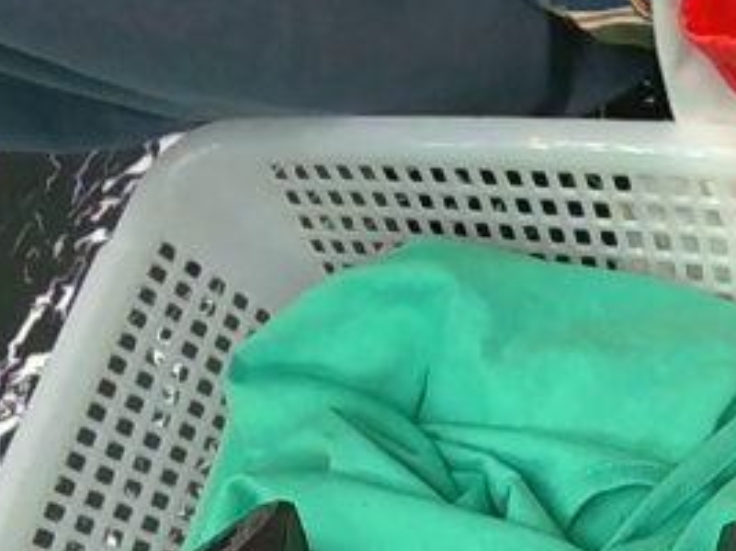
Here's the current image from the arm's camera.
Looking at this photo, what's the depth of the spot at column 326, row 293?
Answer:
Around 42.1 cm
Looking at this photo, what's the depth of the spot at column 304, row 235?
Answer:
Around 47.8 cm
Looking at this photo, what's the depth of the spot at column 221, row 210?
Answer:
Around 47.0 cm
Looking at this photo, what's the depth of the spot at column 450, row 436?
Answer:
Around 37.9 cm
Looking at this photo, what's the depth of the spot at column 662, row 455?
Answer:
Around 33.8 cm
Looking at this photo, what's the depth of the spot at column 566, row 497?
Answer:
Around 34.1 cm
